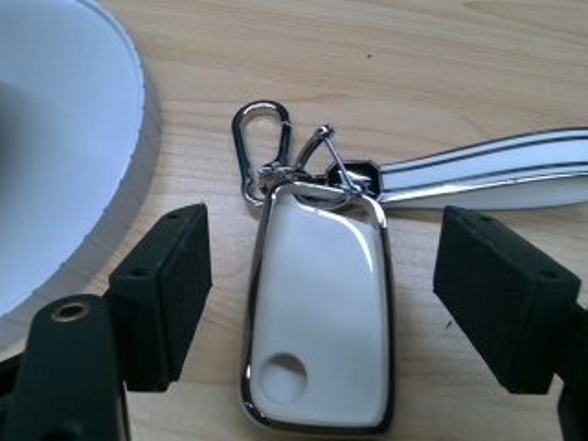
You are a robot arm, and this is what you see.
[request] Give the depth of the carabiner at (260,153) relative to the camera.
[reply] Roughly 14.6 cm
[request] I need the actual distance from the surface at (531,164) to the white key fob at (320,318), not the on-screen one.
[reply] Roughly 7.6 cm
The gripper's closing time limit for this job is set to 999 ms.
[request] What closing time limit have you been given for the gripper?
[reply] 999 ms
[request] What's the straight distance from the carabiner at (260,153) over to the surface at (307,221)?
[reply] Roughly 4.1 cm
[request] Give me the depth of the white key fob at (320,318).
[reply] Roughly 10.8 cm
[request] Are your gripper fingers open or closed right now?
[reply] The gripper fingers are open.
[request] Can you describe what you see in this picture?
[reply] A white key fob case with shiny silver edges, a metal clip and a strap lies on a light wooden surface between two black gripper fingers, with part of a round white object at the left.
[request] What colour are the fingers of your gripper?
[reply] They are black.
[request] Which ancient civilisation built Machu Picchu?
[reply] The Inca built Machu Picchu.
